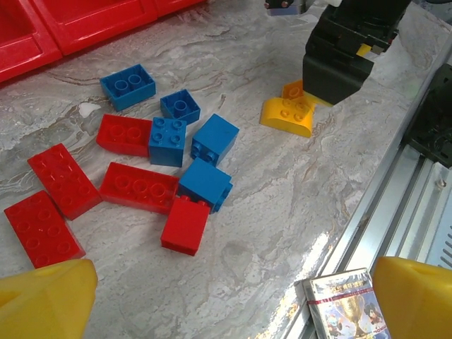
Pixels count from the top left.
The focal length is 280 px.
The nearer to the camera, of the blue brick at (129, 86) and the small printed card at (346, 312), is the small printed card.
